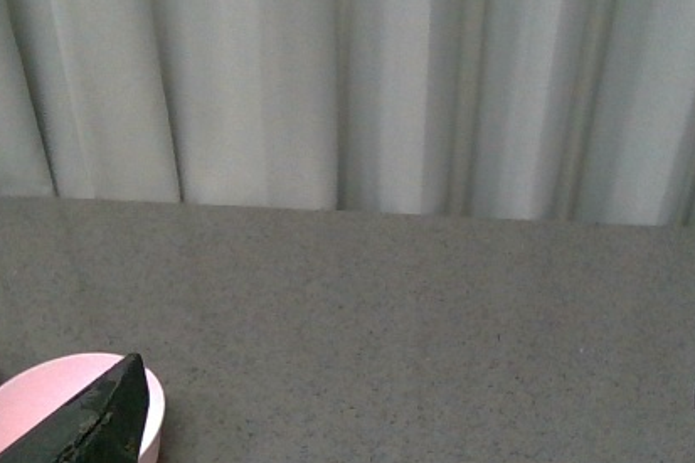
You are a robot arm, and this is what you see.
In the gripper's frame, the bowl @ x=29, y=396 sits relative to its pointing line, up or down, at 0.252 m down.
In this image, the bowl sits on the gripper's left.
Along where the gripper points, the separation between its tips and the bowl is 0.247 m.
